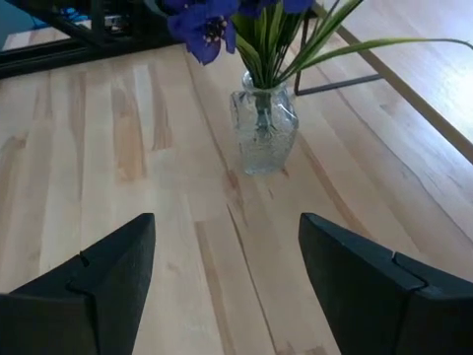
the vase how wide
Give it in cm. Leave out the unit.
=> 6.5
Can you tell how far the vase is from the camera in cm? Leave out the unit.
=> 33.1
